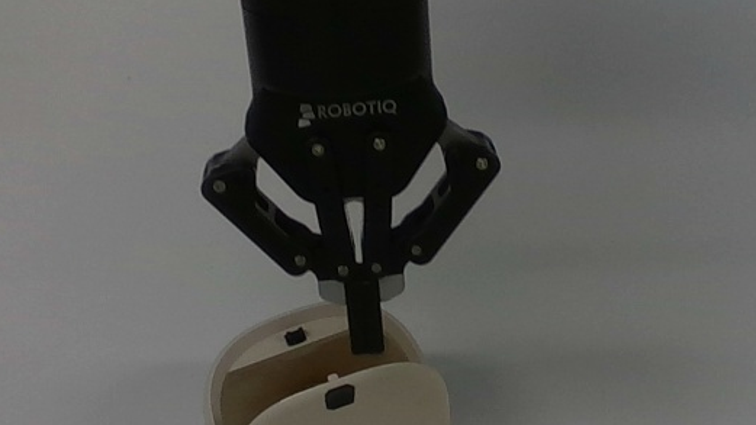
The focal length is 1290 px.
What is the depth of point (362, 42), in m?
0.490
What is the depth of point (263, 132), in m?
0.529
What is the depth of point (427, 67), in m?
0.518
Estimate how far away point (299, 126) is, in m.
0.529
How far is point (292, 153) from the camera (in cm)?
53.3
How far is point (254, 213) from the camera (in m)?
0.543
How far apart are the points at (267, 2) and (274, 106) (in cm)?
4.9
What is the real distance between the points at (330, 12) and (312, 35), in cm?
1.1
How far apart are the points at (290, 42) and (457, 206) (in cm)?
10.4
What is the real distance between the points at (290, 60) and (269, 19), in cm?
1.7
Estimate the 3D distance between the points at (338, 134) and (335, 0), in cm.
6.6
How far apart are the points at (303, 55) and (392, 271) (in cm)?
11.1
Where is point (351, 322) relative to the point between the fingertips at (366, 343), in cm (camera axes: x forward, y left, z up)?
-1.7, 0.6, 1.0
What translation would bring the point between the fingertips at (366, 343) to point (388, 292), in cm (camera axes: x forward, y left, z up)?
-1.8, -1.0, 2.3
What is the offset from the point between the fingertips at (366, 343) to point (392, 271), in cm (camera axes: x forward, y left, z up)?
-2.9, -1.3, 3.2
